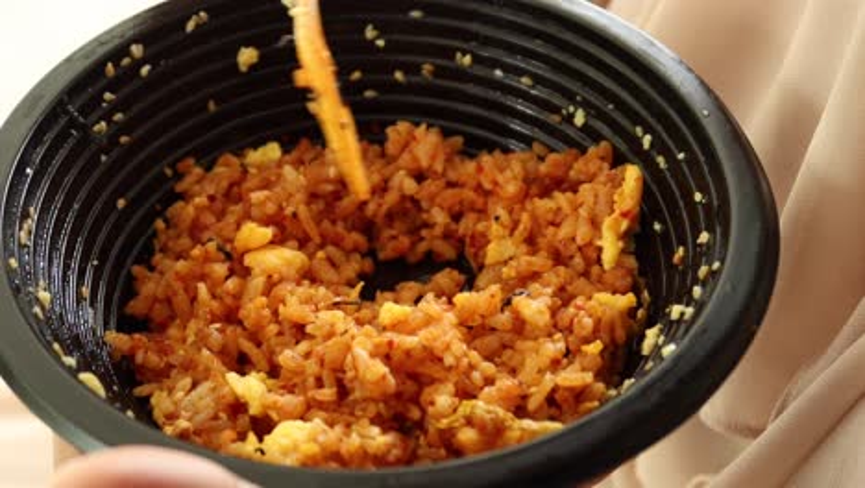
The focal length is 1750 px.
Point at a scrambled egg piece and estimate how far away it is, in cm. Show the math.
Position in the image: (498, 418)
Edges: (437, 422), (560, 427)
Size in the image = sqrt((560 - 437)^2 + (427 - 422)^2) = 123 px
Physical size: about 2.4 cm
Depth = focal length * physical size / size in the image = 1750 * 2.4 / 123 = 34.1 cm
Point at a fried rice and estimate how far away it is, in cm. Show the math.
Position in the image: (405, 344)
Edges: (106, 337), (634, 270)
Size in the image = sqrt((634 - 106)^2 + (337 - 270)^2) = 532 px
Physical size: about 11.3 cm
Depth = focal length * physical size / size in the image = 1750 * 11.3 / 532 = 37.2 cm
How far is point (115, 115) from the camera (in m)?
0.39
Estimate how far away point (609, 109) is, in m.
0.39
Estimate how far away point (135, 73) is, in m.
0.39
